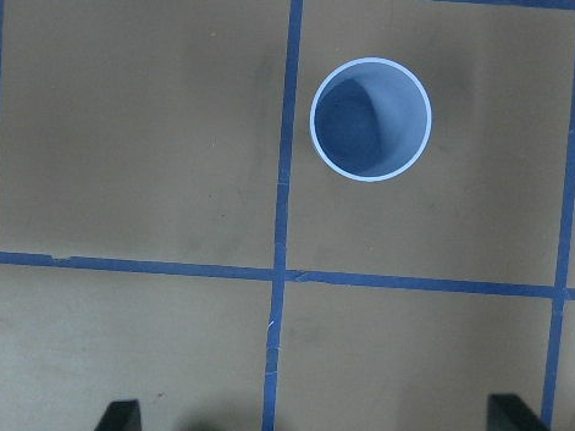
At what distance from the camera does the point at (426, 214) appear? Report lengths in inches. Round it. Close to 19 inches.
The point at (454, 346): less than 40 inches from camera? yep
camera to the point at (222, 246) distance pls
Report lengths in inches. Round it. I'd say 19 inches.
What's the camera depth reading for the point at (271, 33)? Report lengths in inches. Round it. Approximately 18 inches.
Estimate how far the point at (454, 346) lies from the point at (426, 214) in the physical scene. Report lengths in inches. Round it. The distance is about 5 inches.
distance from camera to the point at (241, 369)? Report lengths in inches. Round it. 19 inches from the camera.
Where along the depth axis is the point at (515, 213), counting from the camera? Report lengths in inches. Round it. Roughly 19 inches.
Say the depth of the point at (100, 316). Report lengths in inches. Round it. 19 inches.
